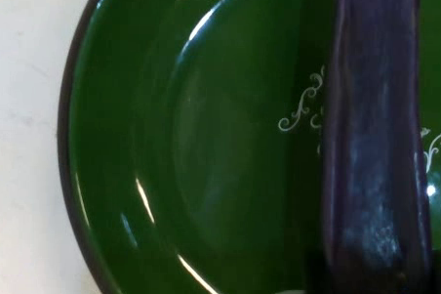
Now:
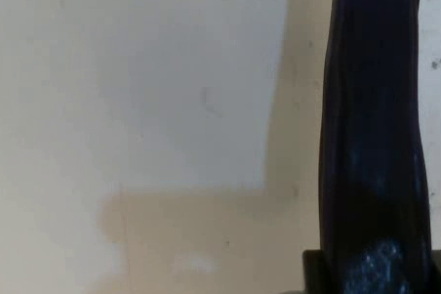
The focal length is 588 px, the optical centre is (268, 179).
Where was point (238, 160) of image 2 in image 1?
out of view
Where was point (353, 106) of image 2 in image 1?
moved
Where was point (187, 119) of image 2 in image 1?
out of view
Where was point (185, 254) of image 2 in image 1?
out of view
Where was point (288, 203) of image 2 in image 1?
out of view
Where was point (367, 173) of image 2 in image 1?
moved
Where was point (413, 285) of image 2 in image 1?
moved
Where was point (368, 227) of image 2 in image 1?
moved
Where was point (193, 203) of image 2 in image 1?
out of view
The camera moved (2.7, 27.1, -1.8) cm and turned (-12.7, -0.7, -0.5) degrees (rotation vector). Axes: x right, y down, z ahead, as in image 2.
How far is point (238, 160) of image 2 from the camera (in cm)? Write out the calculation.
Match in image 1: out of view, so can't triangulate
Depth ≈ 29.3 cm
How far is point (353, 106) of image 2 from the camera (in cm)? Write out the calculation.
Match in image 1: it moved, so can't triangulate
Depth ≈ 16.7 cm
